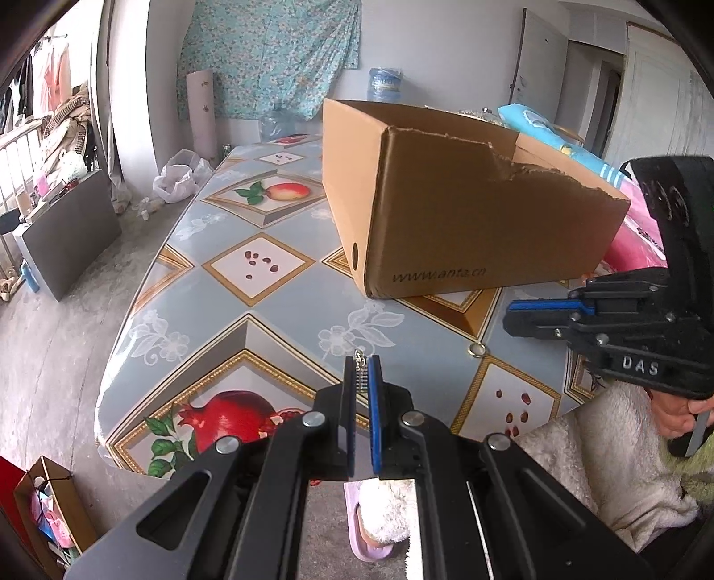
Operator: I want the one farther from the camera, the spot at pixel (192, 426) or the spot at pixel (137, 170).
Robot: The spot at pixel (137, 170)
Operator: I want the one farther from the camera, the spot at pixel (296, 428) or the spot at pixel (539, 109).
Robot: The spot at pixel (539, 109)
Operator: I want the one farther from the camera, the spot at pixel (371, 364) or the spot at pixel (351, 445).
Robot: The spot at pixel (371, 364)
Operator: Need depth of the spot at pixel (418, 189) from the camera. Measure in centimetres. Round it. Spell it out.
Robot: Thirteen centimetres
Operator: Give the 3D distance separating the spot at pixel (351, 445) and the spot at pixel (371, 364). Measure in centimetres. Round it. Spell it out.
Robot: Four centimetres
